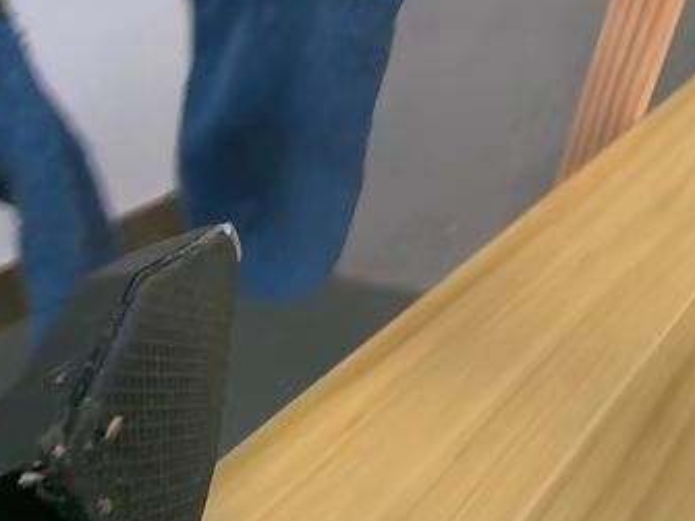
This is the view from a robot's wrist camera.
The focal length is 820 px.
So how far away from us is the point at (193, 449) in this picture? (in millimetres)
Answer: around 91 mm
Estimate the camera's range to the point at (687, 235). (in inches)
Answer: around 16.1 in
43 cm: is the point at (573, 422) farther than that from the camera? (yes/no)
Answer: no
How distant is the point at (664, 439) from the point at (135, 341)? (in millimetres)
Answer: around 301 mm
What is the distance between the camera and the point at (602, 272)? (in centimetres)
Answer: around 38.8 cm
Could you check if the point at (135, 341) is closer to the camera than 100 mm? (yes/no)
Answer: yes
